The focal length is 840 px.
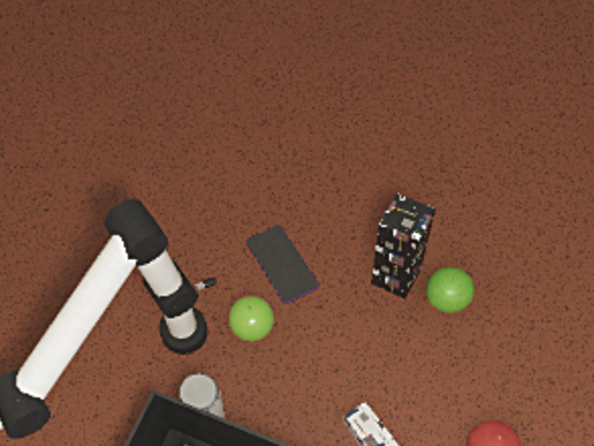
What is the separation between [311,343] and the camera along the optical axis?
148.1 cm

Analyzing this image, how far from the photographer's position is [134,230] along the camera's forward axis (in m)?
1.137

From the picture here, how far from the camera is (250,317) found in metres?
1.431

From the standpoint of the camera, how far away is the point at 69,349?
1.109 m

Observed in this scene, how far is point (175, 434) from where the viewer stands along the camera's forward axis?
1.390 m

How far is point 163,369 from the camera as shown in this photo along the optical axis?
1.457 meters

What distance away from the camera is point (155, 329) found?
1500mm

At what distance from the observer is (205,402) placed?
1297mm
